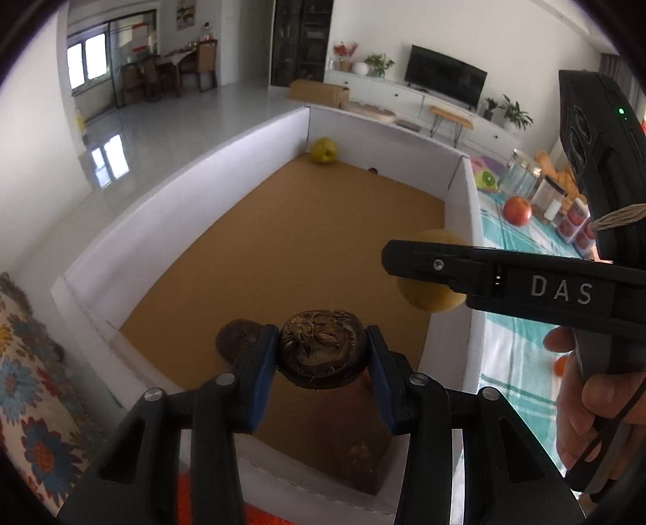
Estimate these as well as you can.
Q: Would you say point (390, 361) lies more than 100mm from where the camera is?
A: no
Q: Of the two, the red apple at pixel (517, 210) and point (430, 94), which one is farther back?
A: point (430, 94)
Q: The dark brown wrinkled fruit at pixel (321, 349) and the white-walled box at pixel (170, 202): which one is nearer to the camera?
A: the dark brown wrinkled fruit
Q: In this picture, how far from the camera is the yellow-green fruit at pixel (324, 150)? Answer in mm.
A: about 401mm
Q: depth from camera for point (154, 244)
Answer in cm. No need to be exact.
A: about 22cm
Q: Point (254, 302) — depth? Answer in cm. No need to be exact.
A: about 24cm
